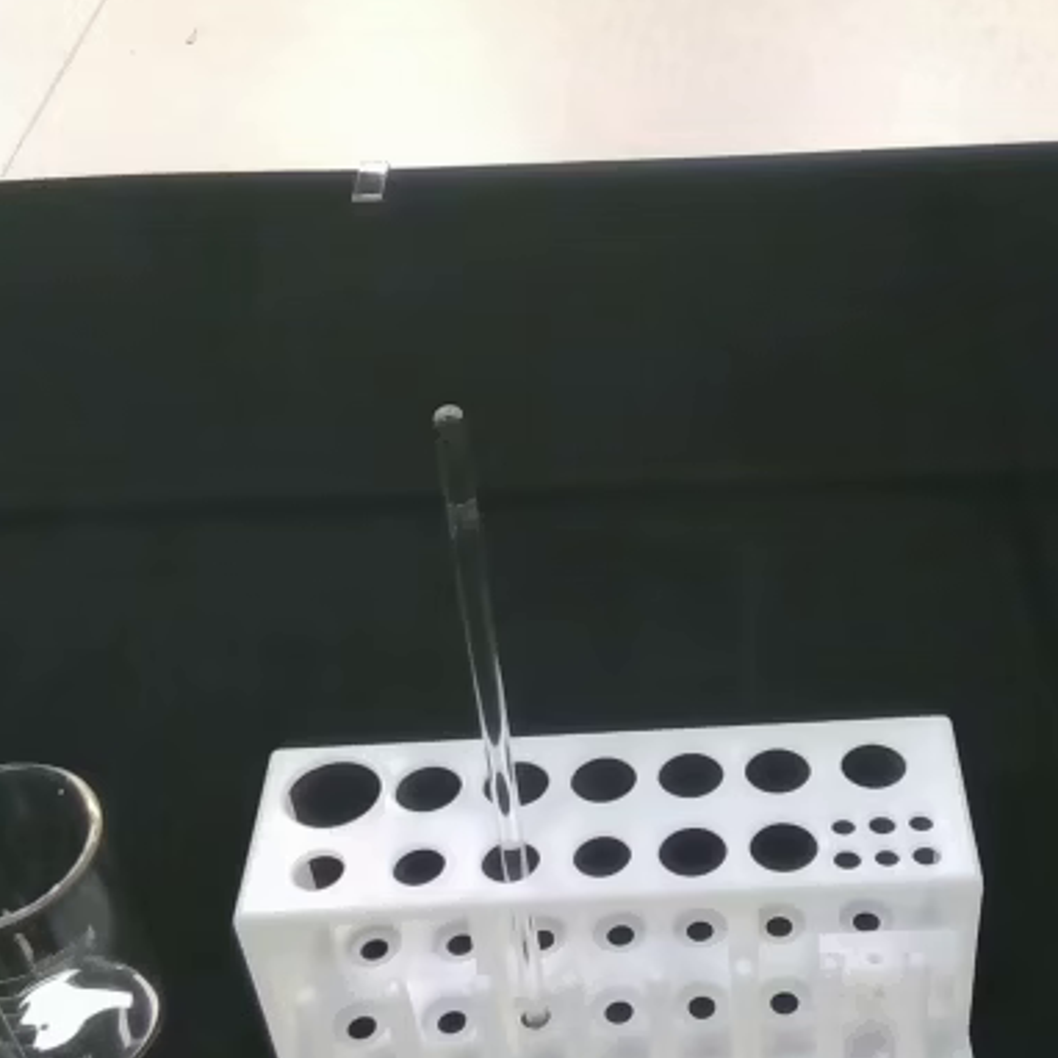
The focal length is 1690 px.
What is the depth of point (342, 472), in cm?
82.2
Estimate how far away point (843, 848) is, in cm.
52.7
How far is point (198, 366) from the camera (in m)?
0.892
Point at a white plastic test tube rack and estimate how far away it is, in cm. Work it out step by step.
Position in the image: (749, 901)
Opposite edges: (247, 961), (976, 918)
Apparent size = √((976 − 247)² + (961 − 918)²) = 730 px
Physical size ≈ 22.6 cm
Depth = focal length × physical size / apparent size = 1690 × 22.6 / 730 = 52.3 cm
